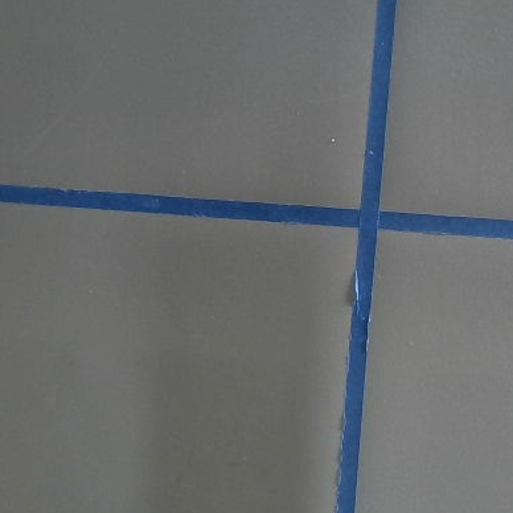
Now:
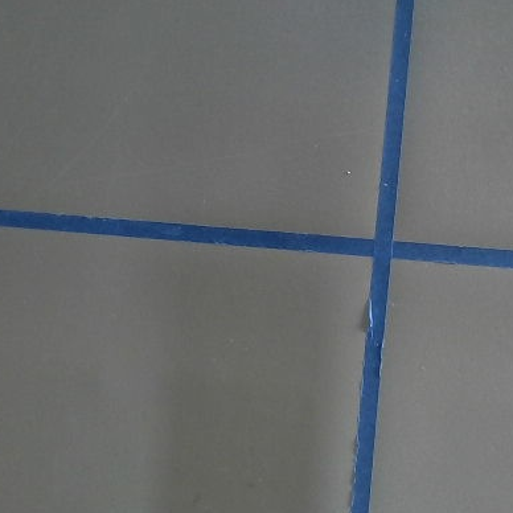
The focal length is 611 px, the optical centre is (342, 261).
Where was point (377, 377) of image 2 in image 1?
[364, 352]
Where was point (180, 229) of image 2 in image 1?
[158, 201]
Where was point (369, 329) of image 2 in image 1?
[355, 303]
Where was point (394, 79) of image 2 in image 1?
[379, 42]
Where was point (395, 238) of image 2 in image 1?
[382, 208]
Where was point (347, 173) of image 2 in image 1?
[331, 141]
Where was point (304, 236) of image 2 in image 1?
[287, 206]
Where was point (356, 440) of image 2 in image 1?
[342, 417]
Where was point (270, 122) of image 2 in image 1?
[250, 88]
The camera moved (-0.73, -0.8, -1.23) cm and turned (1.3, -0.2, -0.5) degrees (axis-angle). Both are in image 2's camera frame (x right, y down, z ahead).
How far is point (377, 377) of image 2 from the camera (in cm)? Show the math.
Same point in image 1: (364, 352)
Lens distortion: small
Without the rotation = (364, 352) rotated by (-1.3, 0.2, 0.5) degrees = (365, 366)
Shift in x = 365 - 377 = -12 px
Pixels from centre = 365 - 342 = 23 px
Depth = (focal length * move right - pixels from centre * move ahead) / shift = (611 * (-0.73) - 23 * (-1.23)) / (-12) = (-446.03 - (-28.29)) / (-12) = -417.74 / (-12) = 34.8 cm
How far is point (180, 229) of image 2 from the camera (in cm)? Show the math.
Same point in image 1: (158, 201)
Lens distortion: small
Without the rotation = (158, 201) rotated by (-1.3, 0.2, 0.5) degrees = (161, 213)
Shift in x = 161 - 180 = -19 px
Pixels from centre = 161 - 342 = -181 px
Depth = (focal length * move right - pixels from centre * move ahead) / shift = (611 * (-0.73) - (-181) * (-1.23)) / (-19) = (-446.03 - 222.63) / (-19) = -668.66 / (-19) = 35.2 cm
